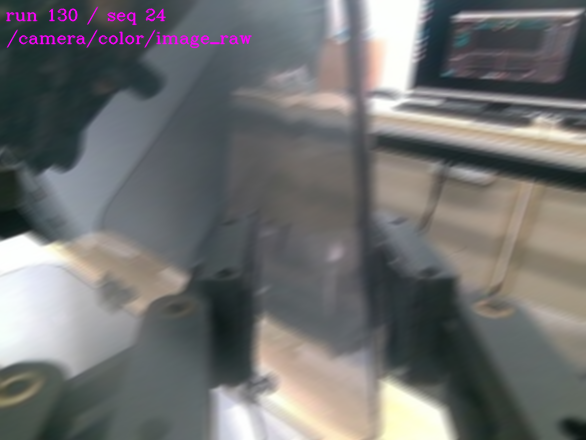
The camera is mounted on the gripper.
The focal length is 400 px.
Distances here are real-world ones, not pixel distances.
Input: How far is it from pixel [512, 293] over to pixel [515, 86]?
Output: It comes to 70 centimetres.
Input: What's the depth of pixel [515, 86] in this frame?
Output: The depth is 138 centimetres.
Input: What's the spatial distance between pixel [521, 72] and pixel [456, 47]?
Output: Somewhere around 23 centimetres.
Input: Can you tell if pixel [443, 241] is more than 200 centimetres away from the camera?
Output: No.
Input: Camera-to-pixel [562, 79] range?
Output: That's 129 centimetres.
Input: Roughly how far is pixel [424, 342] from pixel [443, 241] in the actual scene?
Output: About 132 centimetres.
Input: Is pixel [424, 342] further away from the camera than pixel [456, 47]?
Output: No.
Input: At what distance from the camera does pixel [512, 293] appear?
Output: Roughly 127 centimetres from the viewpoint.
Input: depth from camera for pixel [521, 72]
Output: The depth is 135 centimetres.
